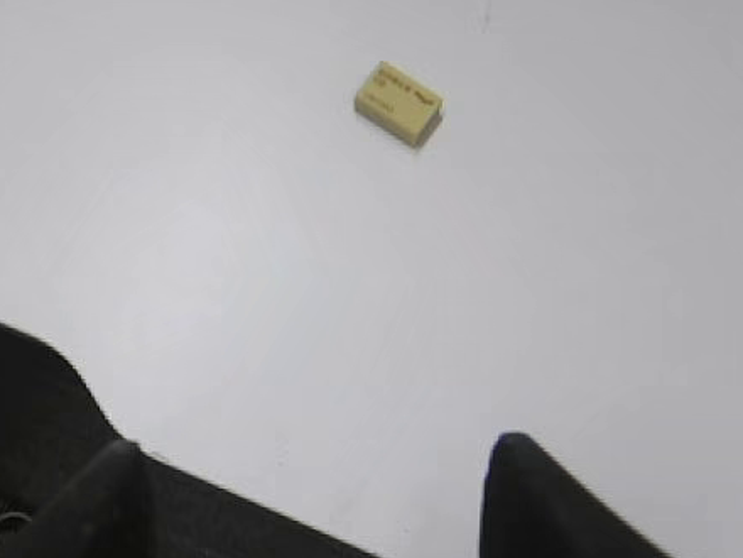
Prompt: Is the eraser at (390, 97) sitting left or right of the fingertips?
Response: Confirmed: right.

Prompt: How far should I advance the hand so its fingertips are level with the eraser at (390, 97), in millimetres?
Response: Estimated 256 mm.

